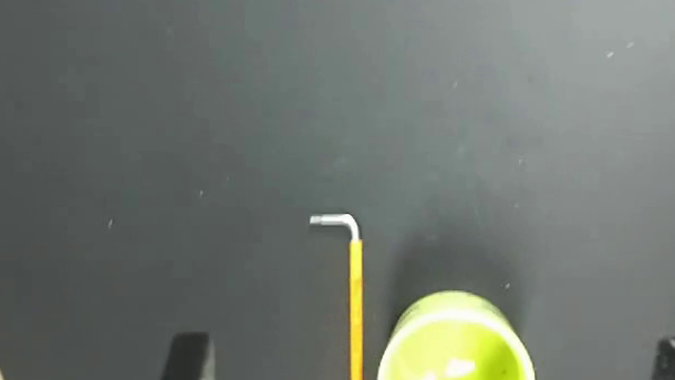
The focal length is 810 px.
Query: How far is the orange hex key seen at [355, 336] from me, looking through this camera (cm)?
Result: approx. 55.3 centimetres
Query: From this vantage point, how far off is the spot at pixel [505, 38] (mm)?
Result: approx. 545 millimetres
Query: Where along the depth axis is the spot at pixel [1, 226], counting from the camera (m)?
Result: approx. 0.591 metres
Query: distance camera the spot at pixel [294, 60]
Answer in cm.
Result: approx. 56.3 centimetres
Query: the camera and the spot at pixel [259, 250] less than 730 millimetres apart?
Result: yes
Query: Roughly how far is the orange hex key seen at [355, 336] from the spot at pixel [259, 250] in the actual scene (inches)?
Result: approx. 3.5 inches
